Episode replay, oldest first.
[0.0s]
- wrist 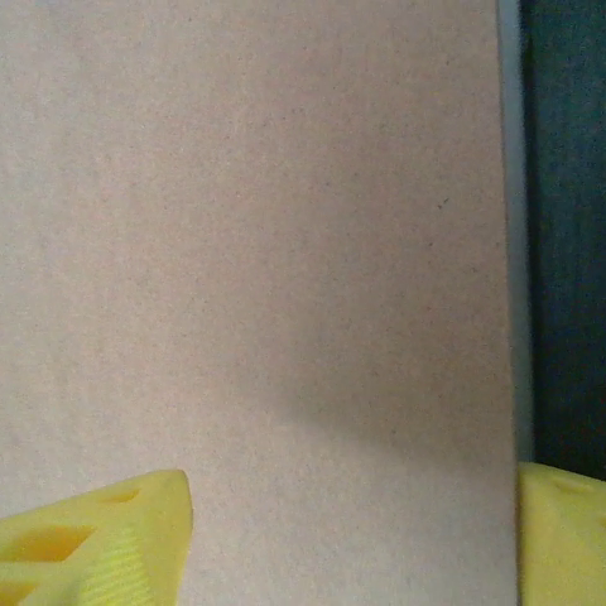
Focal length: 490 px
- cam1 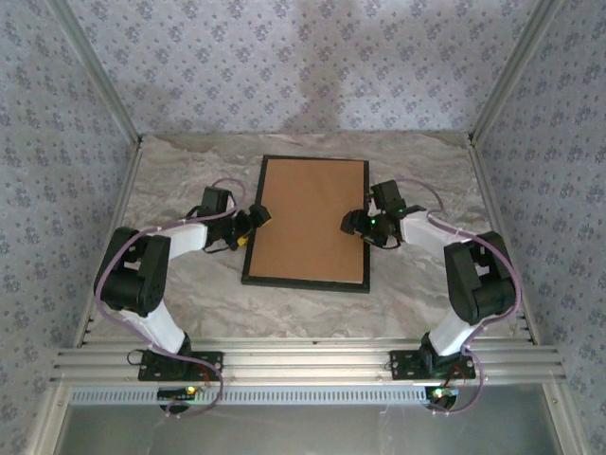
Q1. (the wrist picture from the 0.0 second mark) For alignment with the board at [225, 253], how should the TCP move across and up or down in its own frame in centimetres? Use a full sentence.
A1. To line the gripper up with the board at [225, 253], it should move 3.2 centimeters left and 2.7 centimeters up.

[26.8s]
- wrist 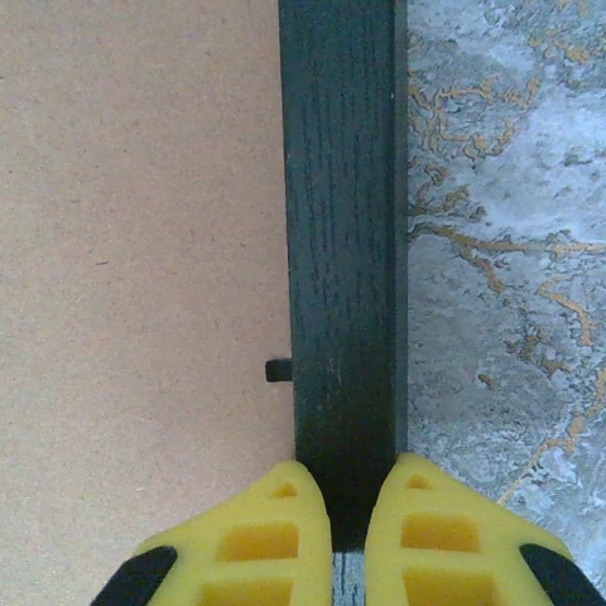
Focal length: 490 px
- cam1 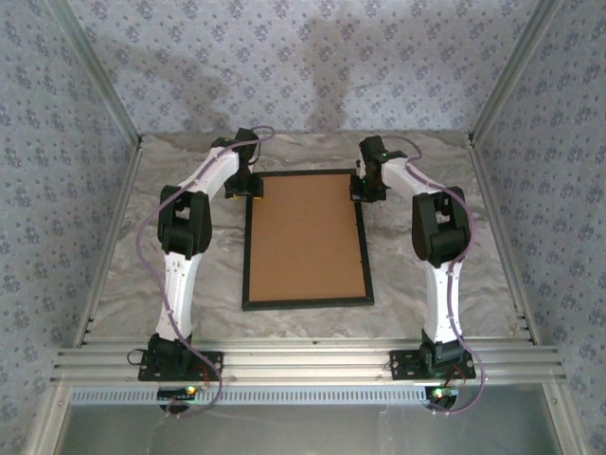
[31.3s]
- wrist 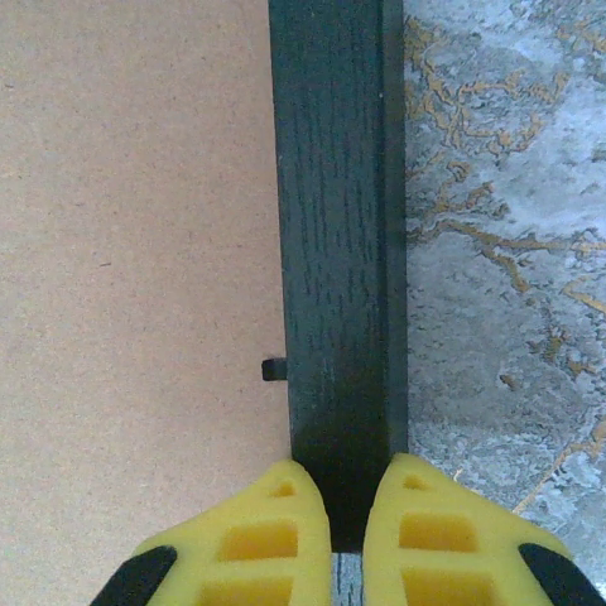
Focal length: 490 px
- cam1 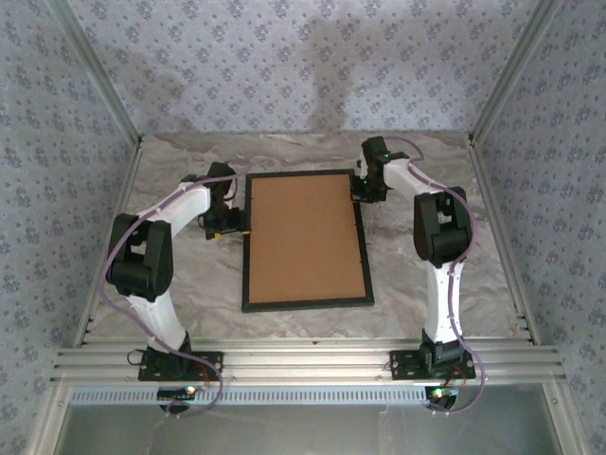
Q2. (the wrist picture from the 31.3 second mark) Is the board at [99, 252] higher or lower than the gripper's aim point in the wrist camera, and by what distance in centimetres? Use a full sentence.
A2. Measured in the wrist cam image, the board at [99, 252]'s vertical distance from the end effector's aim line is 3.1 centimeters up.

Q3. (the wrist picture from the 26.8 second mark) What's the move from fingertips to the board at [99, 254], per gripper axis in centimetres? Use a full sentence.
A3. In the tool frame, the board at [99, 254] is offset from the fingertips by 6.0 centimeters left, 3.1 centimeters up and 4.5 centimeters forward.

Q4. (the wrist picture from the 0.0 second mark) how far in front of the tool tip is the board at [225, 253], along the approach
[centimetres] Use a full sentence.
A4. The remaining forward travel before the fingers are even with the board at [225, 253] is 5.9 centimeters.

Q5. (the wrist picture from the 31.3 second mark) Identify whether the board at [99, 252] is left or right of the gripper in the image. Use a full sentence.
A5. To line up with the board at [99, 252], the gripper must shift left.

